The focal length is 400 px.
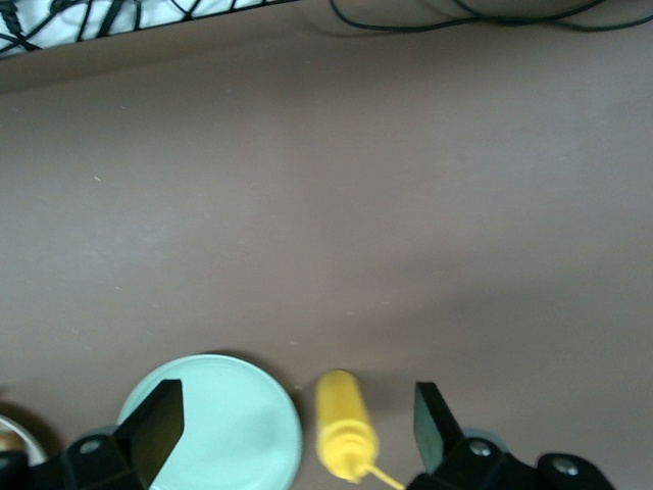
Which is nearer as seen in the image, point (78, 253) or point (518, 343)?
point (78, 253)

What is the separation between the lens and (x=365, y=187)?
461 mm

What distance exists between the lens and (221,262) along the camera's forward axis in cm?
45.4

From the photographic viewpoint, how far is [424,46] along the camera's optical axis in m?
0.461

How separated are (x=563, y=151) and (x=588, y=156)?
0.032m

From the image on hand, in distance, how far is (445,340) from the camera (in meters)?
0.471

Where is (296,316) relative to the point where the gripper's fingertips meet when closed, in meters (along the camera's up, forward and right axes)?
(-0.022, 0.297, -0.027)

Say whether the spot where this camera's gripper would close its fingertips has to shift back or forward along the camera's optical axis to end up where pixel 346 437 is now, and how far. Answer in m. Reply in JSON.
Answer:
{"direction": "forward", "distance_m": 0.154}

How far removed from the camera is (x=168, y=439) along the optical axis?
5.35 inches

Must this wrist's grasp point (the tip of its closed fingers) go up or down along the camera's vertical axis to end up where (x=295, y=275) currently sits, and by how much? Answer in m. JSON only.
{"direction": "up", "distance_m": 0.027}

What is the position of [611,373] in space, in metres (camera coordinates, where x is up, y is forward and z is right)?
(-0.156, 0.483, 0.349)

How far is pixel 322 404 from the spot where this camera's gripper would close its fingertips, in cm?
24.7

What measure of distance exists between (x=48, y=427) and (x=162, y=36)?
465 millimetres

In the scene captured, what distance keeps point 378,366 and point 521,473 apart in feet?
1.232

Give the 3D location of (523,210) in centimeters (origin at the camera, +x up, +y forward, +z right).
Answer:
(4.3, 47.3, 23.5)

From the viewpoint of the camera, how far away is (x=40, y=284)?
0.444m

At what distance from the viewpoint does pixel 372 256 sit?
0.464 metres

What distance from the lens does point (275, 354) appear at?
0.460 meters

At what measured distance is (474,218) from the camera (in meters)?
0.470

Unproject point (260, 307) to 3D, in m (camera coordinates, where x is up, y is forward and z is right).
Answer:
(-0.071, 0.458, -0.079)

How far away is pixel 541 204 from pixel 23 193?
23.64 inches

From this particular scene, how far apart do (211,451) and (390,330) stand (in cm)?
25.0

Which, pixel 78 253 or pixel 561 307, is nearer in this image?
pixel 78 253

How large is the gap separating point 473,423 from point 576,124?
0.383 metres
